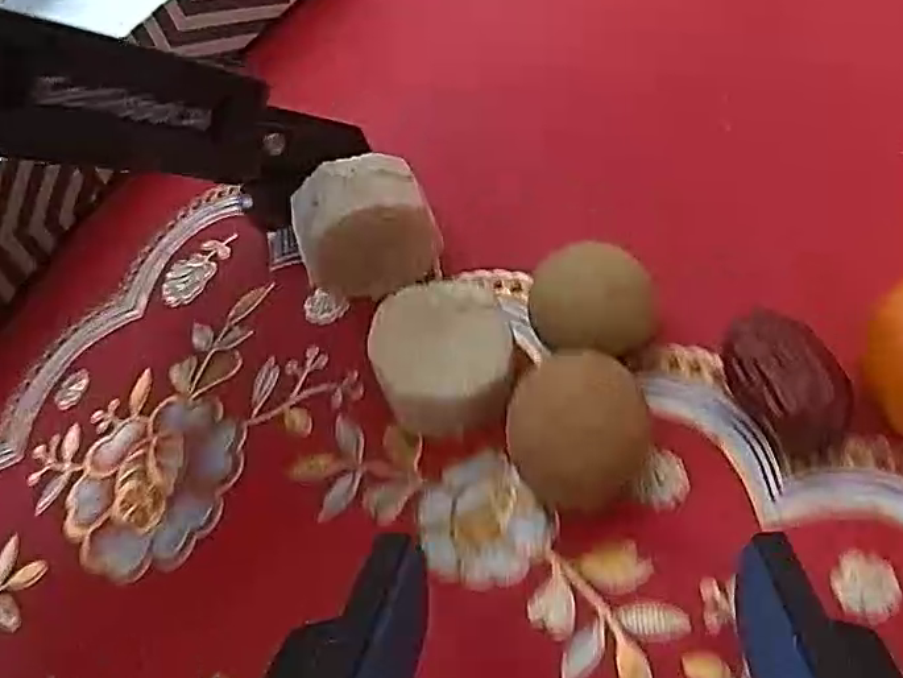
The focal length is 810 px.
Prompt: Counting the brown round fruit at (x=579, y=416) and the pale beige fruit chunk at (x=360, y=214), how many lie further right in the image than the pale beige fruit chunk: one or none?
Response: one

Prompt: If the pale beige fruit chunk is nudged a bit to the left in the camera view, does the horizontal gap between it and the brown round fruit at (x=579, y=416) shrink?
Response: no

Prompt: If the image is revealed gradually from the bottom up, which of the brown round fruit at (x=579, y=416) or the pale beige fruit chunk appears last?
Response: the pale beige fruit chunk

